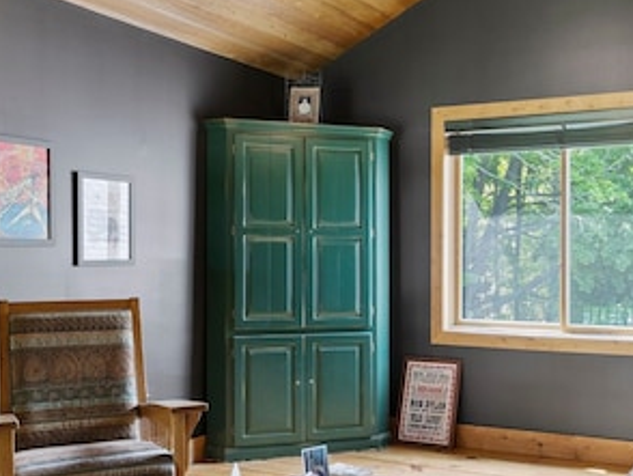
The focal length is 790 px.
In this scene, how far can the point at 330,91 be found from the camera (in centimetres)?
599

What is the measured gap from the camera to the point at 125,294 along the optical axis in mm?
4938

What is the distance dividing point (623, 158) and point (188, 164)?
2843mm

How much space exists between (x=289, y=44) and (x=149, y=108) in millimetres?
1129

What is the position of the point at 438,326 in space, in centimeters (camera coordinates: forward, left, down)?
(549, -87, 63)

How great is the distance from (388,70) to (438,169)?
84cm

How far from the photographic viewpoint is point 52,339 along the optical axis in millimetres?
3850

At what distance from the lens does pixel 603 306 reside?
493 cm

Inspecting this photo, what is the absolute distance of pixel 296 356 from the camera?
17.3 feet

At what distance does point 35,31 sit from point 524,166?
3.04 meters

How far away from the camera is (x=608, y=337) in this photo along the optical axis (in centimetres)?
486

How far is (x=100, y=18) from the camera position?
486 cm

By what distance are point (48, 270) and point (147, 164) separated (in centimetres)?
94

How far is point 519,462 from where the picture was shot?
488 centimetres

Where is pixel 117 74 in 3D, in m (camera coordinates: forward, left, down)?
(4.95, 1.15, -0.96)

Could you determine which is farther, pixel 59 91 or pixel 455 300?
pixel 455 300

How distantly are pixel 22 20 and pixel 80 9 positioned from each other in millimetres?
392

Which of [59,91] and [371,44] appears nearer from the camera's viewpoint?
[59,91]

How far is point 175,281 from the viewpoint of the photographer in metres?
5.28

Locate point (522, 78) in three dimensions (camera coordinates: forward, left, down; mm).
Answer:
(5182, -1386, -1072)
